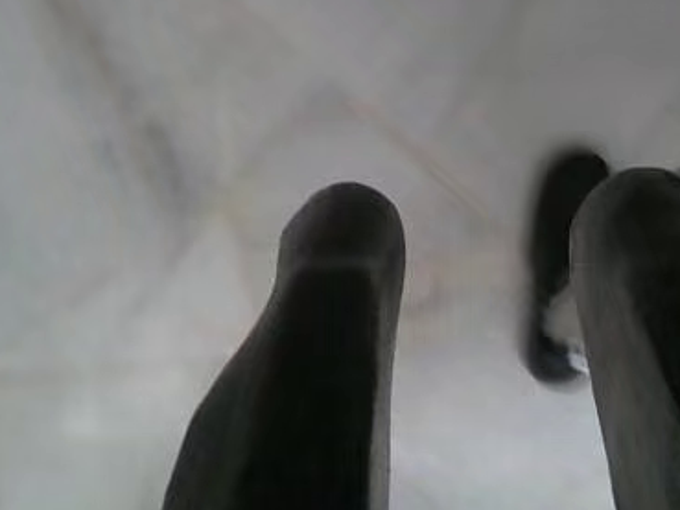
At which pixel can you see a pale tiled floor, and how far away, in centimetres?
(61, 116), 65.9 centimeters
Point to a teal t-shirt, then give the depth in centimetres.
No teal t-shirt visible
